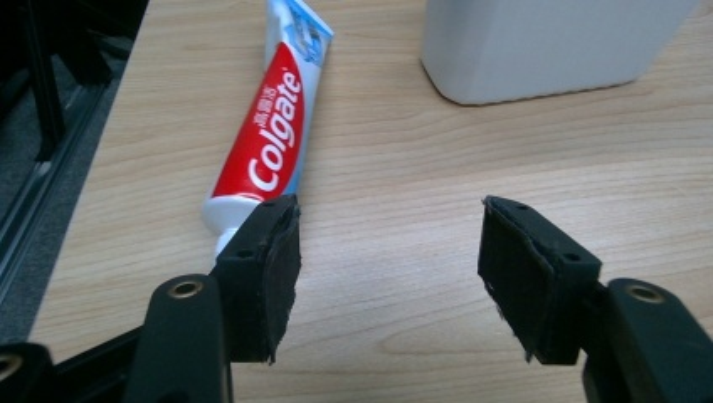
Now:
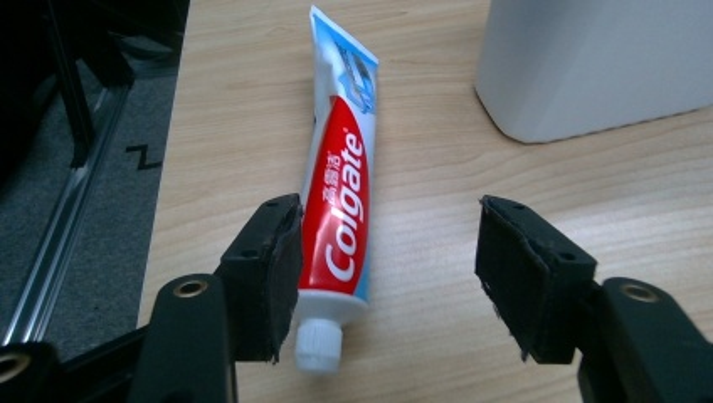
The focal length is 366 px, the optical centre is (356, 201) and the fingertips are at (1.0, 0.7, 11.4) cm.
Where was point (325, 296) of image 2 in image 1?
[244, 203]
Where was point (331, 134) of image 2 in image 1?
[271, 72]
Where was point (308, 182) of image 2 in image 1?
[244, 113]
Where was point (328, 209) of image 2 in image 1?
[257, 130]
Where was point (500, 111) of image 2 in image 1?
[440, 74]
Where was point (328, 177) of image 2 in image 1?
[262, 105]
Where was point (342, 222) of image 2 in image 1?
[269, 142]
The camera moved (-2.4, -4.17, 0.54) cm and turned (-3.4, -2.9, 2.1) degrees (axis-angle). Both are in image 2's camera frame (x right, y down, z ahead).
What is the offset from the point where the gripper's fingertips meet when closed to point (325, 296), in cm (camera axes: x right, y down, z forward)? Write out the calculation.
In image 1: (244, 203)
Lens distortion: small
Corrected for the turn = (244, 203) rotated by (3.4, 2.9, -2.1) degrees = (264, 185)
Shift in y = 185 − 296 = -111 px
Pixels from centre = 185 − 201 = -16 px
Depth = (focal length × move down − pixels from centre × move ahead) ÷ shift = (366 × (-4.17) − (-16) × 0.54) ÷ (-111) = (-1526.22 − (-8.64)) ÷ (-111) = -1517.58 ÷ (-111) = 13.7 cm
Right of the camera = (x − centre x) × depth ÷ focal length = (325 − 356) × 13.7 ÷ 366 = -1.2 cm
Down from the camera = (y − centre y) × depth ÷ focal length = (296 − 201) × 13.7 ÷ 366 = 3.6 cm
Offset = (right, down, depth) − fingertips = (-1.2, 3.6, 13.7) − (1.0, 0.7, 11.4) = (-2.2, 2.9, 2.3) cm
If I closed now, would that point be between the fingertips? no
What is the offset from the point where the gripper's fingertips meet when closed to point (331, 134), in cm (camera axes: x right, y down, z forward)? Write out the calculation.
In image 1: (271, 72)
Lens distortion: small
Corrected for the turn = (271, 72) rotated by (3.4, 2.9, -2.1) degrees = (284, 52)
Shift in y = 52 − 134 = -82 px
Pixels from centre = 52 − 201 = -149 px
Depth = (focal length × move down − pixels from centre × move ahead) ÷ shift = (366 × (-4.17) − (-149) × 0.54) ÷ (-82) = (-1526.22 − (-80.46)) ÷ (-82) = -1445.76 ÷ (-82) = 17.6 cm
Right of the camera = (x − centre x) × depth ÷ focal length = (331 − 356) × 17.6 ÷ 366 = -1.2 cm
Down from the camera = (y − centre y) × depth ÷ focal length = (134 − 201) × 17.6 ÷ 366 = -3.2 cm
Offset = (right, down, depth) − fingertips = (-1.2, -3.2, 17.6) − (1.0, 0.7, 11.4) = (-2.2, -3.9, 6.2) cm
If I closed now, would that point be between the fingertips? no
